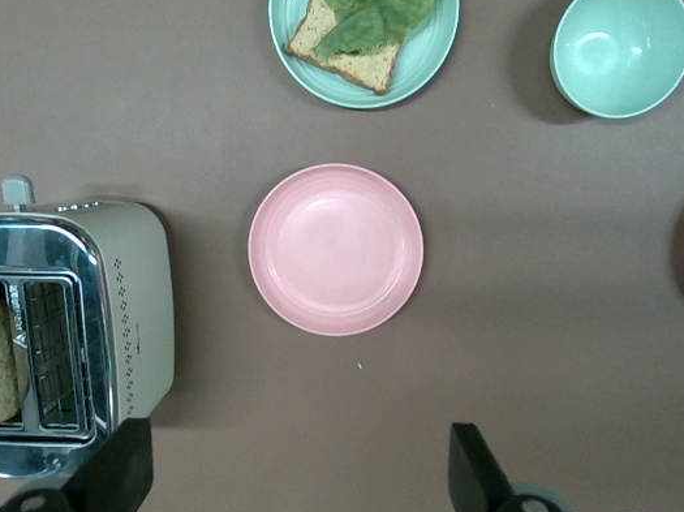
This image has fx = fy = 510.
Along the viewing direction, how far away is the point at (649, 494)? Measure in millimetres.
640 mm

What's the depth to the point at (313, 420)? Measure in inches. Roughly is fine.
25 in

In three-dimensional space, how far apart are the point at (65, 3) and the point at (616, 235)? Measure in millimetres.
673 mm

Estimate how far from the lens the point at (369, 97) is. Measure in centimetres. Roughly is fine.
56 cm

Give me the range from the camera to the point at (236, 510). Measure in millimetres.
659 mm

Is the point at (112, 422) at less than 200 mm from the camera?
No

